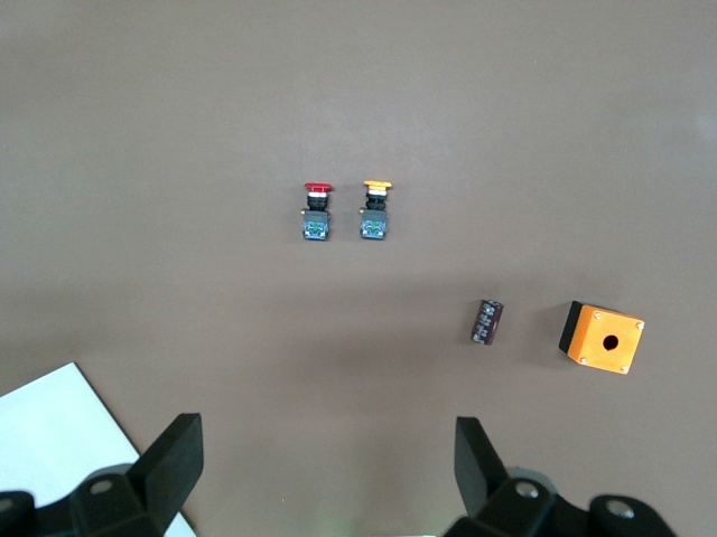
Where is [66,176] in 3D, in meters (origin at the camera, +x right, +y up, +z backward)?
(-0.435, 0.139, -0.634)

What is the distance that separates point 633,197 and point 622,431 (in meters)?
0.362

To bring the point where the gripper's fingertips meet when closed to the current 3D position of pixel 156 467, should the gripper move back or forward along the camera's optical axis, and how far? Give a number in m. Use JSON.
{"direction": "back", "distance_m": 0.047}

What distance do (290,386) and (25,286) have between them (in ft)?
1.437

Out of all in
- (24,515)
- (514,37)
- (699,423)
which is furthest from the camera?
(699,423)

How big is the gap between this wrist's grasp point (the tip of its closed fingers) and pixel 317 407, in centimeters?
54.3

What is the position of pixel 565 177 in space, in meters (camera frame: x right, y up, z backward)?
(0.290, 0.133, -0.614)

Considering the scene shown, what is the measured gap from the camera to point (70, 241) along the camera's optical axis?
64.9 cm

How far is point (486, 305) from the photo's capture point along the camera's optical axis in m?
0.628

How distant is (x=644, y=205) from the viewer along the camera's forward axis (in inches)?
24.30

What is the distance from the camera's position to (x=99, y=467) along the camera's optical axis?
2.022ft

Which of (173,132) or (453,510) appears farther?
(453,510)

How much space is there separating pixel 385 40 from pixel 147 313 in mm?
533

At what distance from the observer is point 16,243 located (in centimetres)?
65.3

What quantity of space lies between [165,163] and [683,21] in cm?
74.1

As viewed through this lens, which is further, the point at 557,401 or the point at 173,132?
the point at 557,401

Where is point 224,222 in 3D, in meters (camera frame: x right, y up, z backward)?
(-0.201, 0.071, -0.638)

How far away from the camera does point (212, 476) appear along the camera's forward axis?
704 mm

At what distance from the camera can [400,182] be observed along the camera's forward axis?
0.622 m

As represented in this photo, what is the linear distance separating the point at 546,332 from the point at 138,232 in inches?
24.80

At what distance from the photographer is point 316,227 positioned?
0.607m

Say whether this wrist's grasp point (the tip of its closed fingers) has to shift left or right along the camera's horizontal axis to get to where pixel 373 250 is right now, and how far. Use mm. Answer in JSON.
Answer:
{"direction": "right", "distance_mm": 29}

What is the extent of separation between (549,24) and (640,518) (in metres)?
0.655

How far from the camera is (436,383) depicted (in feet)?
2.192

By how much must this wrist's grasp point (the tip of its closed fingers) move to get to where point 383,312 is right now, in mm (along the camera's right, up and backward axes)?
(44, -4, -489)

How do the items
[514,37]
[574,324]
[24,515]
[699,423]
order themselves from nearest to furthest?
[24,515] < [514,37] < [574,324] < [699,423]

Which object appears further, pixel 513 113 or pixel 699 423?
pixel 699 423
